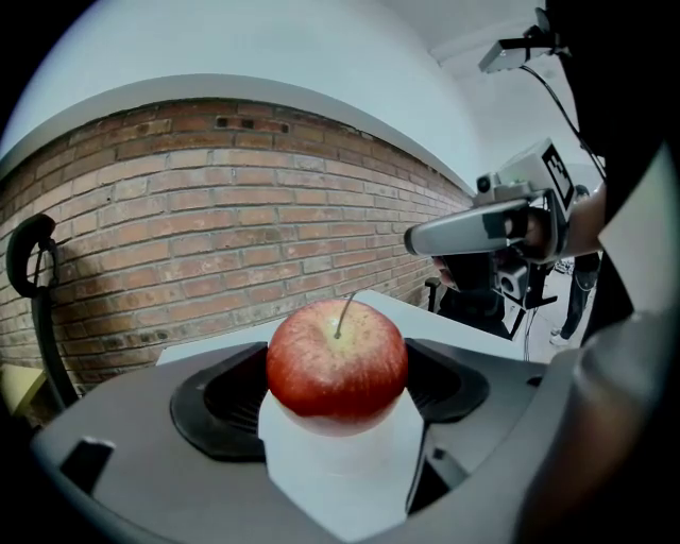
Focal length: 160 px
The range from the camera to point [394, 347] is 6.7 cm.
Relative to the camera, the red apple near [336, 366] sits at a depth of 5.7 cm.
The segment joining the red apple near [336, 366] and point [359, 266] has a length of 61.6 cm.
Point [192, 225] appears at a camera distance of 31.6 cm.
